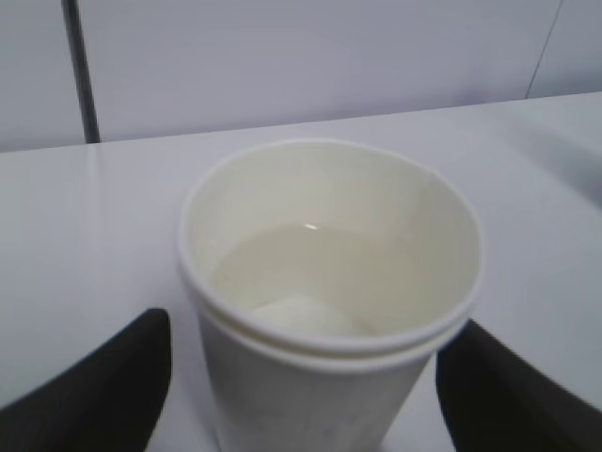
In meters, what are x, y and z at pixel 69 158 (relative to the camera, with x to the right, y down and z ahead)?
(-0.136, -0.030, 0.273)

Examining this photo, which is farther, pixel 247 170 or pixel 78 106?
pixel 78 106

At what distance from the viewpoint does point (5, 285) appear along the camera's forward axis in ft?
0.622

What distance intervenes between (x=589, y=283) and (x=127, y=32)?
27.9cm

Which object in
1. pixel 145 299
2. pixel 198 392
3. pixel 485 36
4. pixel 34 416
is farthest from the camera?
pixel 485 36

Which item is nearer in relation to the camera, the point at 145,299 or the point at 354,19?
the point at 145,299

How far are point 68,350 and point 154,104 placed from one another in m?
0.176

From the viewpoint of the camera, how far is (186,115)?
31.1 cm

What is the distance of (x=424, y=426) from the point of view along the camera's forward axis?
158mm

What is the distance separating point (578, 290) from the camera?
22.4 cm

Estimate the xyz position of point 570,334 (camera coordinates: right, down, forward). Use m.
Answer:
(0.116, 0.053, 0.200)

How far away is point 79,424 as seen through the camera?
0.215ft

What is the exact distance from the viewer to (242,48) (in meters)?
0.301

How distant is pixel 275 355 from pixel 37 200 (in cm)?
20.3

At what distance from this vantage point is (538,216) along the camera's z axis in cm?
27.5

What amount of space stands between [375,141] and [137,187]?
16.8cm

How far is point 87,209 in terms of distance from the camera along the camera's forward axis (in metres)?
0.236

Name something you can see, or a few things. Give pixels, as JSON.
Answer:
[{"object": "cup", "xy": [330, 377]}]
